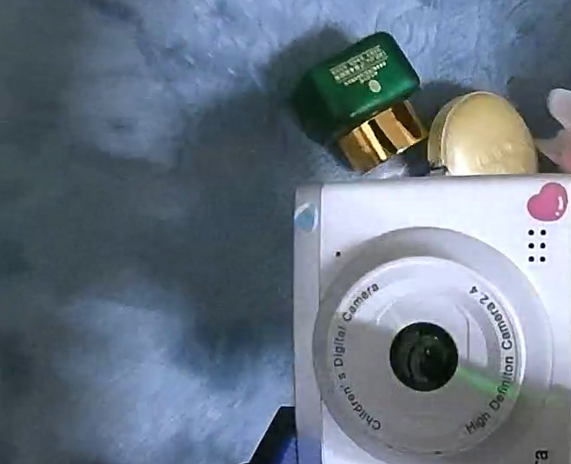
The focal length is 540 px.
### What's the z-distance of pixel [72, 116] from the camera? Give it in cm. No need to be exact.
It's 20 cm away.

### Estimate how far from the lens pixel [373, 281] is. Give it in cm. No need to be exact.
It's about 9 cm away.

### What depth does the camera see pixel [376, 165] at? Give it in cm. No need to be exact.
It's roughly 20 cm from the lens.

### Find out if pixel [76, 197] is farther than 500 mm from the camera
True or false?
False.

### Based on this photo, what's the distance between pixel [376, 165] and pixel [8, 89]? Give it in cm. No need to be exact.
roughly 16 cm

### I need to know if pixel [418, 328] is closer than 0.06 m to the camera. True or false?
False.

